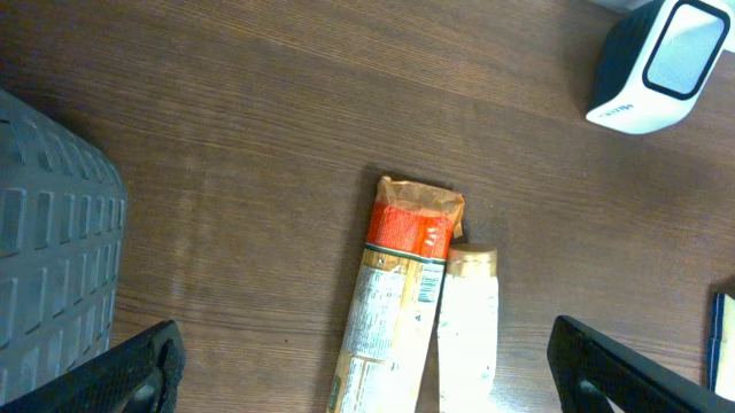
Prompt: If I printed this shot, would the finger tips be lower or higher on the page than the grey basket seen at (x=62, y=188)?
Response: lower

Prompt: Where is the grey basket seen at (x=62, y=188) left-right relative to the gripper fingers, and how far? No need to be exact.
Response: left by 155mm

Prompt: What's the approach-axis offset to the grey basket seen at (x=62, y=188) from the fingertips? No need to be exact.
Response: approximately 101mm

